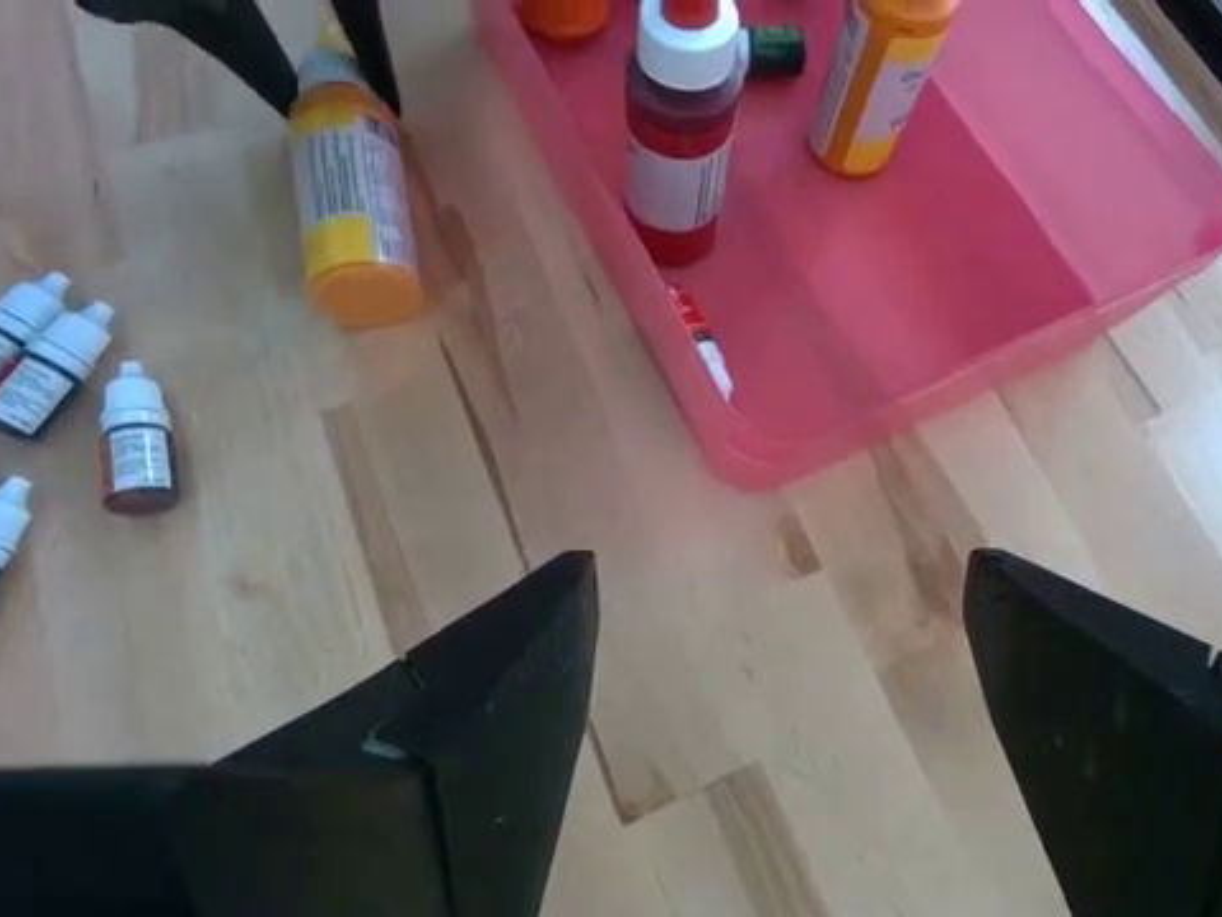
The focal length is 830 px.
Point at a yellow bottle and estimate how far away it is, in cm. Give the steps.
Position in the image: (892, 36)
Opposite edges: (834, 63), (918, 95)
Span in the image = √((918 − 834)² + (95 − 63)²) = 90 px
Real span ≈ 3.1 cm
Distance = focal length × real span / span in the image = 830 × 3.1 / 90 = 28.6 cm
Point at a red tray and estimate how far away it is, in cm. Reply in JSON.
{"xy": [892, 289], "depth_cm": 31.1}
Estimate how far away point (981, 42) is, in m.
0.358
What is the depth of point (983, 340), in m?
0.307
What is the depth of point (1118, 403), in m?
0.303
